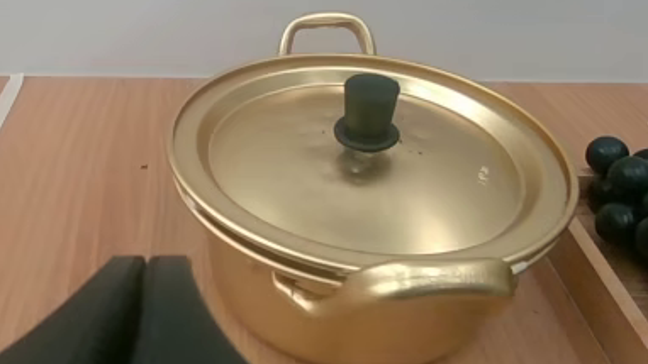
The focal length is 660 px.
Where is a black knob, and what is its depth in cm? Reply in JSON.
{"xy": [367, 129], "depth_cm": 28.0}
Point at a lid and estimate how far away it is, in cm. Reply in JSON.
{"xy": [290, 154], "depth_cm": 28.1}
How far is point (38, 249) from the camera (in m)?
0.335
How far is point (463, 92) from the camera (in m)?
0.330
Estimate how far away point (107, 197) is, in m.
0.375
